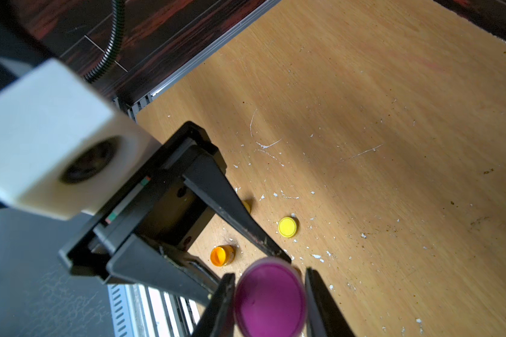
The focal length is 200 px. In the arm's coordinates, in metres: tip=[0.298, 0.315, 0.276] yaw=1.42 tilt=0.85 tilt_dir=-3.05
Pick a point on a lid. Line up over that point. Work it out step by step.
Lid: at (270, 305)
Where the gripper would land: (264, 283)
Gap right in the picture: about 0.006 m
Gap up in the picture: about -0.006 m
Picture right, in the arm's axes = (cos(yaw), sin(yaw)) = (cos(1.42), sin(1.42)) = (0.150, 0.989)
Picture up, in the arm's axes = (-sin(yaw), cos(yaw)) = (-0.989, 0.150)
Move = gap right * picture right + gap up * picture up = 0.006 * (0.150, 0.989) + (-0.006) * (-0.989, 0.150) = (0.007, 0.005) m
Target = tip + move = (0.298, 0.315) + (0.007, 0.005) = (0.305, 0.320) m
Length of the move = sqrt(0.007^2 + 0.005^2) = 0.009 m
Lined up before moving (within 0.02 m)? 0.009 < 0.02, so yes
